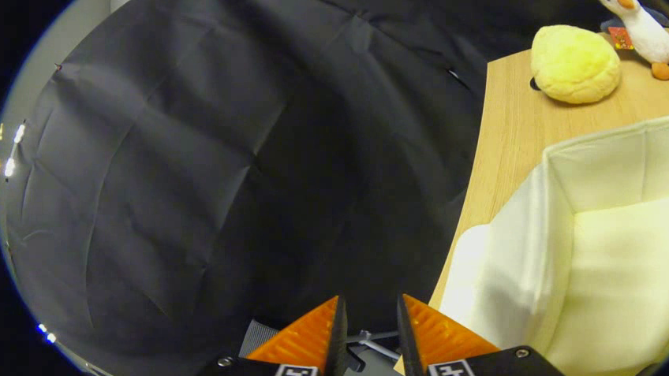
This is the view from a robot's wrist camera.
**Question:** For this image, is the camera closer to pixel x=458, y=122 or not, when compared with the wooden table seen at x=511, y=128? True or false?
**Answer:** false

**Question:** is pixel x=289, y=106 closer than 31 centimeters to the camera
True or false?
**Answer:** false

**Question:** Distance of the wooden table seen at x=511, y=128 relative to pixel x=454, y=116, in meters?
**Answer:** approx 0.543 meters

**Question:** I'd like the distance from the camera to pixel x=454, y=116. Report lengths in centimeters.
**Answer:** The depth is 91.2 centimeters.

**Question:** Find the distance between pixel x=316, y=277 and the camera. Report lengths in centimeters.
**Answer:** Somewhere near 79.7 centimeters.

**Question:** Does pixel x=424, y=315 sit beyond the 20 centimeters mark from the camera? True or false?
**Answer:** false

